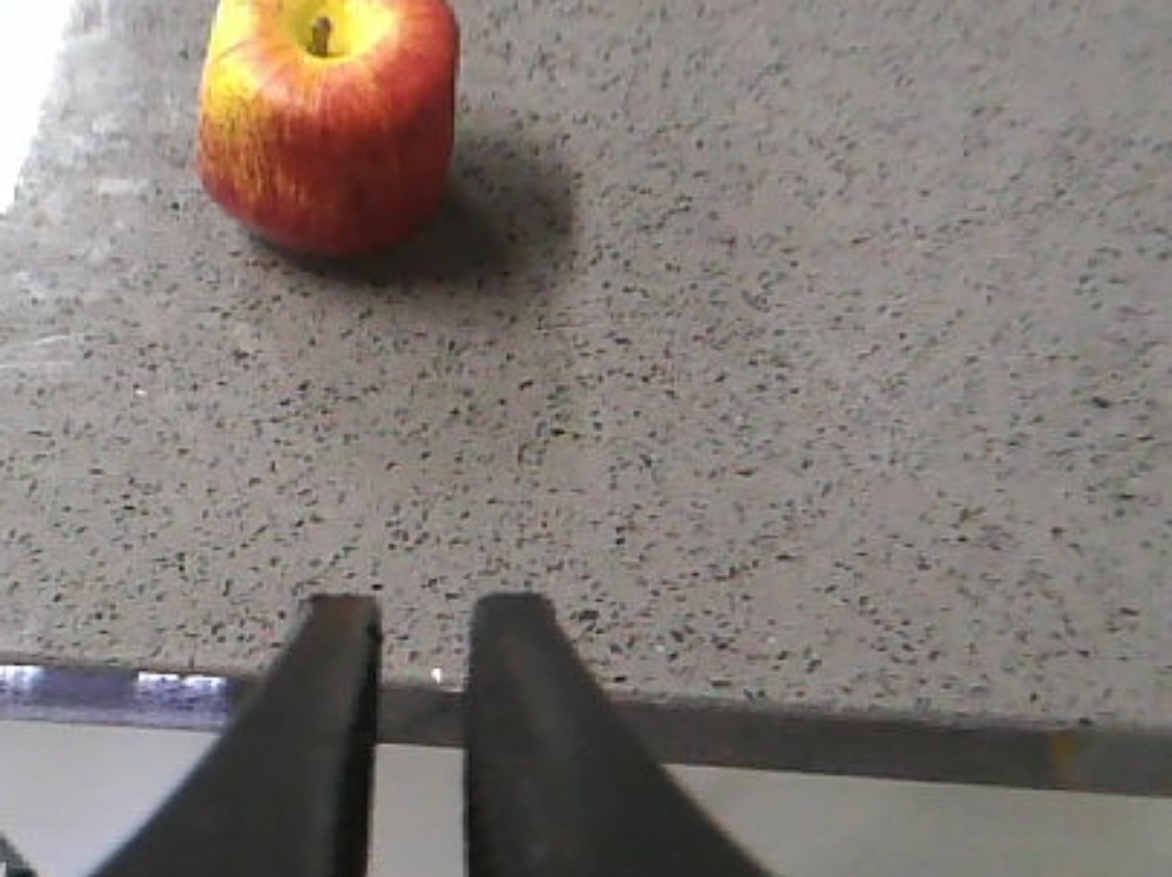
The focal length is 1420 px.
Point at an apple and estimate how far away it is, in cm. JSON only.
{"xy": [331, 53], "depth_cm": 34.5}
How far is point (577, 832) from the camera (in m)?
0.081
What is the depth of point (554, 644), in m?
0.109
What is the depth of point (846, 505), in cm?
33.9
